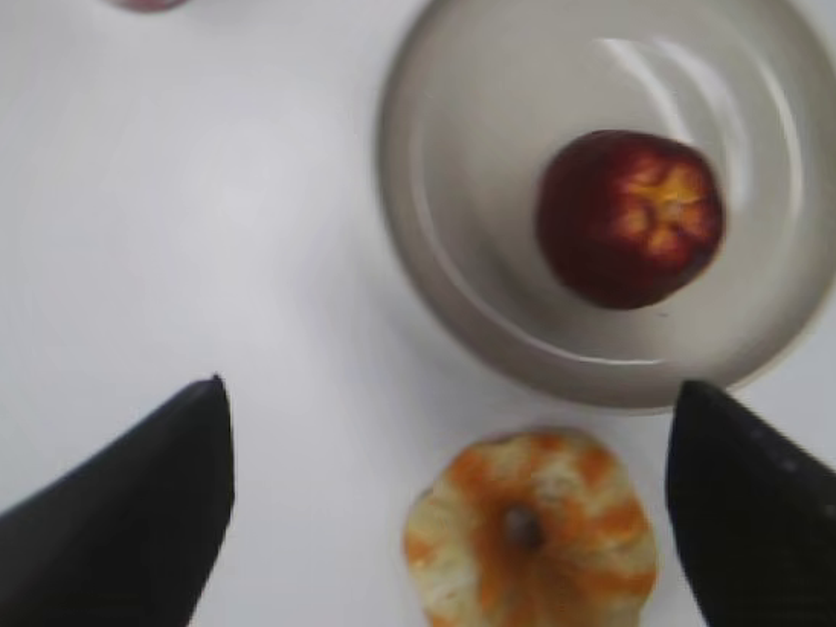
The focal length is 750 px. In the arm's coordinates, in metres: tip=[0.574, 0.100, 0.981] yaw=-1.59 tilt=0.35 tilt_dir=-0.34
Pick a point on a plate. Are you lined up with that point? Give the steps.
Plate: at (449, 125)
Going straight down, the gripper lands at: (383, 293)
Gap right in the picture: about 0.029 m
Gap up in the picture: about 0.079 m
Picture right, in the arm's axes = (cos(yaw), sin(yaw)) = (cos(-1.59), sin(-1.59)) = (-0.019, -1.000)
Picture up, in the arm's axes = (-sin(yaw), cos(yaw)) = (1.000, -0.019)
Move = gap right * picture right + gap up * picture up = 0.029 * (-0.019, -1.000) + 0.079 * (1.000, -0.019) = (0.078, -0.031) m
Target = tip + move = (0.574, 0.100) + (0.078, -0.031) = (0.652, 0.069) m
Length of the move = sqrt(0.078^2 + (-0.031)^2) = 0.084 m
Lined up (within 0.02 m)? 0.084 >= 0.02, so no
